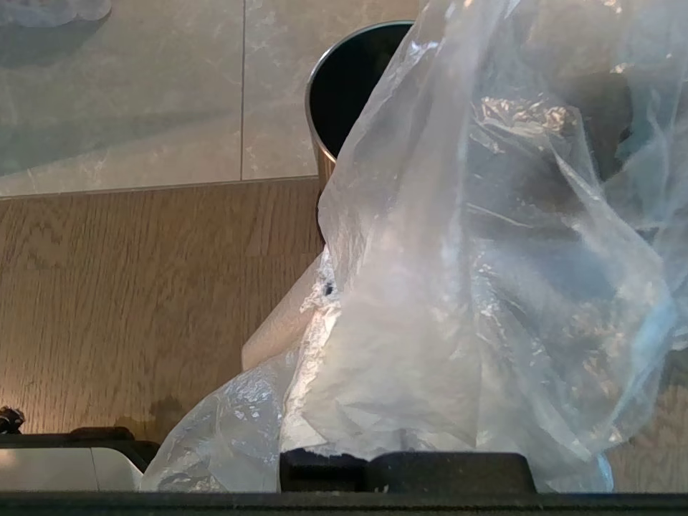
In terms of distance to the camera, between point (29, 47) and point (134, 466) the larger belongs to point (29, 47).
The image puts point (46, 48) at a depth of 875mm.
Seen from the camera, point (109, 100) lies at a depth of 834mm.
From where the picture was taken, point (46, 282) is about 731mm away.
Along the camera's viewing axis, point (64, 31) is 886mm out.
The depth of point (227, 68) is 849mm.
